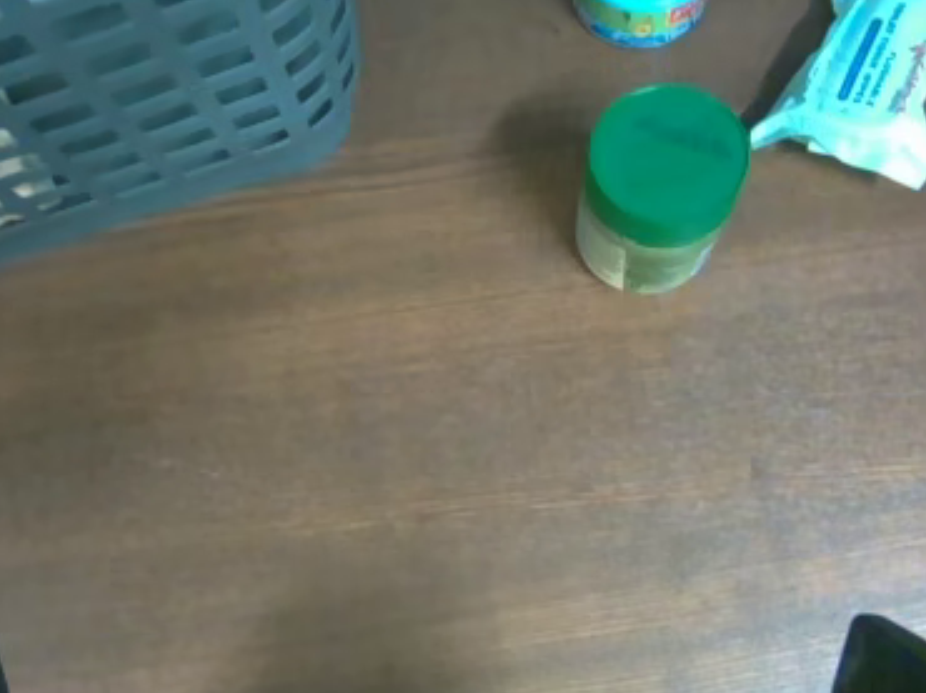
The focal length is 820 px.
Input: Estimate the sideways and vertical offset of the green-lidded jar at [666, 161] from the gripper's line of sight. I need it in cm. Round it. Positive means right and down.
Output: [10, -1]
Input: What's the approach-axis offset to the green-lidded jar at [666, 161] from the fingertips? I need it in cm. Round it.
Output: 27
